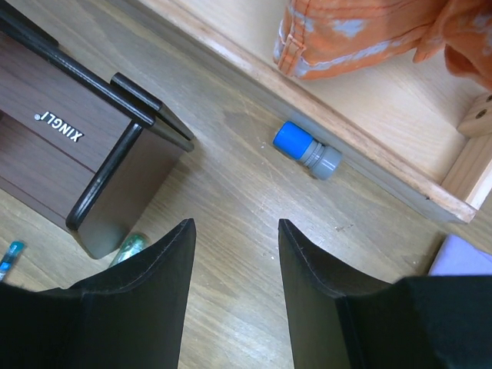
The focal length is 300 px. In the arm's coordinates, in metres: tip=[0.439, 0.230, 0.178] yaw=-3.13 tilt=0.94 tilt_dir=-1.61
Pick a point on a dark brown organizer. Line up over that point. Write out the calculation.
Dark brown organizer: pixel (93, 182)
Spot straight below the gripper: (231, 215)
Error right in the image: about -0.080 m
Error up in the image: about 0.024 m
Image right, in the arm's axes = (cos(yaw), sin(yaw)) = (cos(-3.13), sin(-3.13)) = (-1.000, -0.012)
Image up, in the arm's axes = (-sin(yaw), cos(yaw)) = (0.012, -1.000)
Move = error right * image right + error up * image up = -0.080 * (-1.000, -0.012) + 0.024 * (0.012, -1.000) = (0.080, -0.023) m
New position = tip + move = (0.439, 0.230) + (0.080, -0.023) = (0.519, 0.207) m
Distance to move = sqrt(0.080^2 + (-0.023)^2) = 0.083 m
Already lined up (within 0.02 m)? 0.083 >= 0.02, so no
